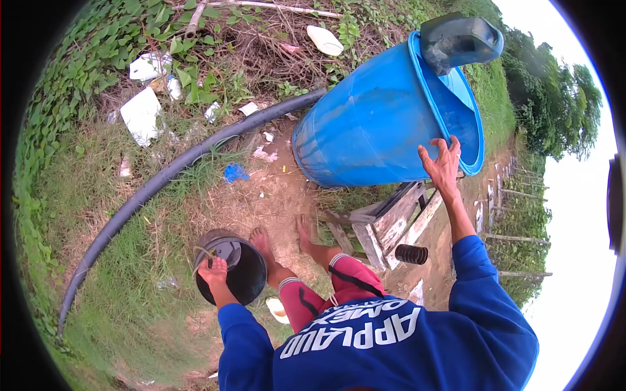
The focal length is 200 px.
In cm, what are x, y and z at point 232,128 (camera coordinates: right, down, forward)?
(-41.9, -37.3, 87.3)

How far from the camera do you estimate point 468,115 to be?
0.698 meters

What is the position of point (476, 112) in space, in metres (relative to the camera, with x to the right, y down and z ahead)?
(0.757, -0.437, 0.646)

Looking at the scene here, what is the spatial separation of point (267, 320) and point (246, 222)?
70.7cm

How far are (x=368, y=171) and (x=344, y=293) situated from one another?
1.778ft

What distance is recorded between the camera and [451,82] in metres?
0.552

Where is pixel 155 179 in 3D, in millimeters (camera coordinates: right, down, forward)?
(-759, -116, 706)

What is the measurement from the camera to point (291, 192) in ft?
4.038

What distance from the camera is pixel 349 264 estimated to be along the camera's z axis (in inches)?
27.65

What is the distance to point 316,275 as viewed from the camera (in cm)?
135.9

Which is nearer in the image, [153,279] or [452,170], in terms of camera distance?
[452,170]

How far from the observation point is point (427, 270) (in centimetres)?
269.2

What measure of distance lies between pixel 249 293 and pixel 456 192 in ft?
2.806

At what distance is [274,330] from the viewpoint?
1.220 meters

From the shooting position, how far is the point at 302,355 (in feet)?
0.759

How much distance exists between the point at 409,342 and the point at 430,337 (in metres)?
0.029

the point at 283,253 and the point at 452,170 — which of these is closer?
the point at 452,170

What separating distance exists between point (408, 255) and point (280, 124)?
1041mm

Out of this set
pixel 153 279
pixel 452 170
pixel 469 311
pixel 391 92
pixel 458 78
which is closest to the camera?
pixel 469 311

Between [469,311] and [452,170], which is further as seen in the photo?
[452,170]

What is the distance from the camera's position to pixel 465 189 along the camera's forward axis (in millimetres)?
3335

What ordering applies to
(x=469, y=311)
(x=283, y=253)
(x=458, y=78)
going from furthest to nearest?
(x=283, y=253) > (x=458, y=78) > (x=469, y=311)

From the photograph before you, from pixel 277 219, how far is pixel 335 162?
49.4 centimetres
